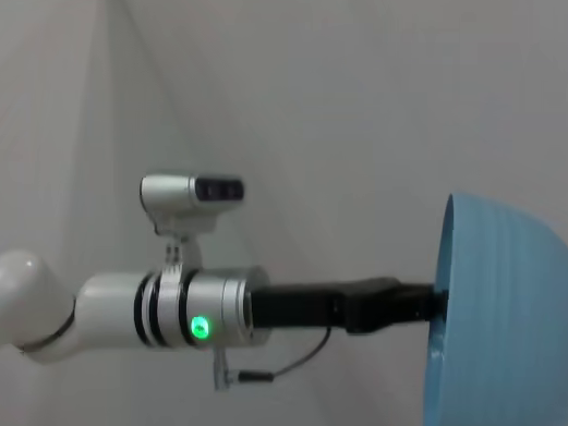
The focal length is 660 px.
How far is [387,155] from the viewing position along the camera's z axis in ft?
2.481

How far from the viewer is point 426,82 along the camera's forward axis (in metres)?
0.686

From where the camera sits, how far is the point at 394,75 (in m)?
0.710

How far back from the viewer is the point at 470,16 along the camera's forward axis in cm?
62.7

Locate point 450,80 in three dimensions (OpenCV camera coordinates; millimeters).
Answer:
(169, -135, 666)

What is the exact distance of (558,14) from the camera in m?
0.574

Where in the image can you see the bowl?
(510, 342)

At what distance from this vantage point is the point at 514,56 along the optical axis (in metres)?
0.614

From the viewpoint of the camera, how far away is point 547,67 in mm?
597

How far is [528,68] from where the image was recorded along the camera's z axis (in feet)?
1.999

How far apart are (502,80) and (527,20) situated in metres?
0.060

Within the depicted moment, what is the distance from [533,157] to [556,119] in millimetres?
45

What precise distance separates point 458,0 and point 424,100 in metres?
0.109

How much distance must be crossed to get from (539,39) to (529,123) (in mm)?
80

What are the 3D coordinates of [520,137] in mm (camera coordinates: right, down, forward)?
(231, -74, 640)
